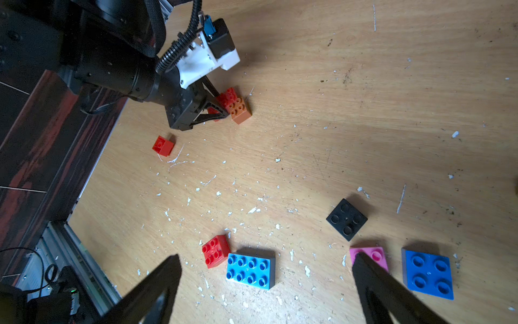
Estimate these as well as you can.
Tell me the distance from the viewpoint to the light blue long brick. I need it in centimeters.
Approx. 23.2 cm.
gripper aperture needed for the red square, in centimeters?
Approx. 3.9 cm.
